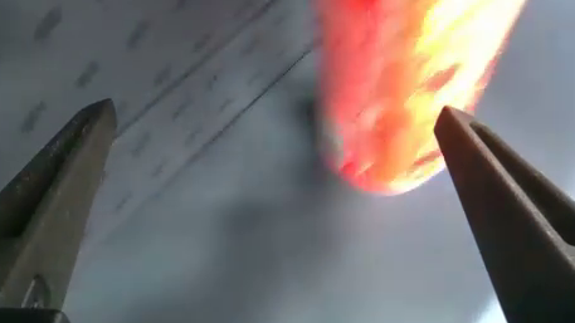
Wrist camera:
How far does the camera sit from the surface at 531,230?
9.0 centimeters

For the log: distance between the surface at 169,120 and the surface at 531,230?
14.8 centimeters

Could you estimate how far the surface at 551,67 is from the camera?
25.0 centimeters

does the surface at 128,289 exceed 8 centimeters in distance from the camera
yes

